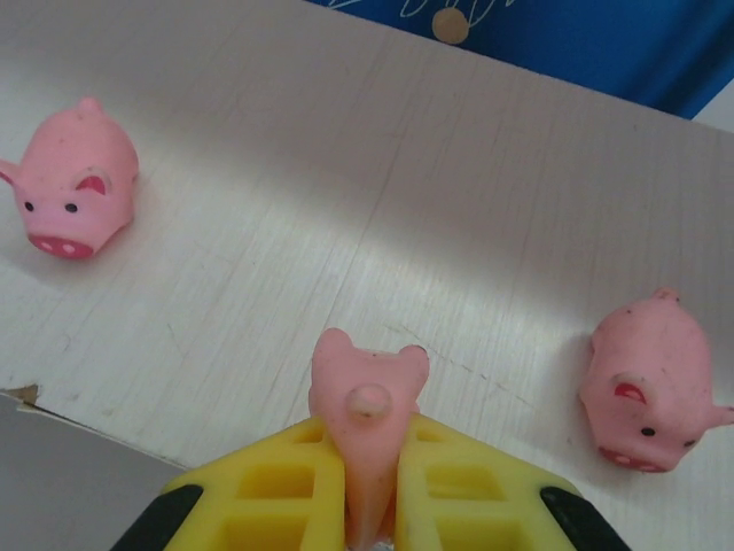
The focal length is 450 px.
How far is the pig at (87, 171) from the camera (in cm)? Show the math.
Actual size ≈ 4.1 cm
Endpoints: (24, 225), (128, 137)
Apparent size = √((128 − 24)² + (225 − 137)²) = 136 px
Depth = focal length × actual size ÷ apparent size = 450 × 4.1 ÷ 136 = 13.6 cm
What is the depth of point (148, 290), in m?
0.142
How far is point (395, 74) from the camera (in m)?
0.193
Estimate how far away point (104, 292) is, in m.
0.140
